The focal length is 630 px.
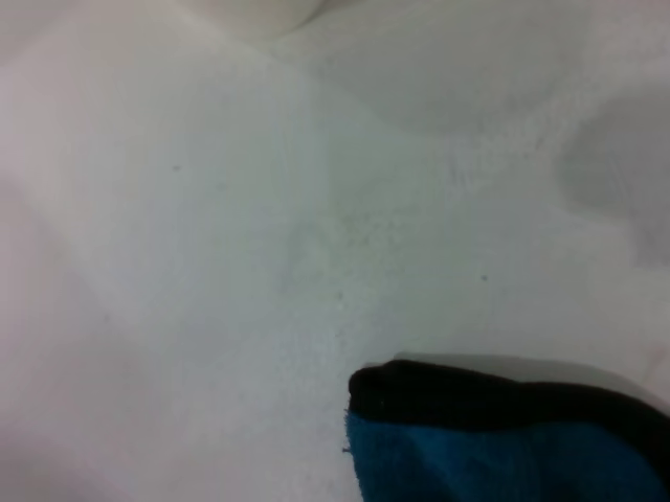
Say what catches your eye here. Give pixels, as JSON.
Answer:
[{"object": "blue rag", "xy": [492, 460]}]

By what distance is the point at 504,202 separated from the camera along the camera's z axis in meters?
0.257

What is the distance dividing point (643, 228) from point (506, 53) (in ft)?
0.281

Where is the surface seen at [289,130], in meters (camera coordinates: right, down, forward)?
(-0.023, -0.055, 0.282)

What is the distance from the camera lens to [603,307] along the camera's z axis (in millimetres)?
250

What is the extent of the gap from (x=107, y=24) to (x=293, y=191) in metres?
0.125

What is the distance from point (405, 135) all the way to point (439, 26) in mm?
45

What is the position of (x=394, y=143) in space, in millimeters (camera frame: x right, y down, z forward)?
(22, -46, 268)

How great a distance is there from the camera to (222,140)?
294 mm

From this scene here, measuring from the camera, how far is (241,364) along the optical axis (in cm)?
30.2

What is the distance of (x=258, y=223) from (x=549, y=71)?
0.456ft

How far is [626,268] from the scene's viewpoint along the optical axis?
0.246 m

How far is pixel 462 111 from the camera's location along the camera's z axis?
259 millimetres

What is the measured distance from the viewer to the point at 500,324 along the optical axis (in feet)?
0.859

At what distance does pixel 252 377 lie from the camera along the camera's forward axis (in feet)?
0.988
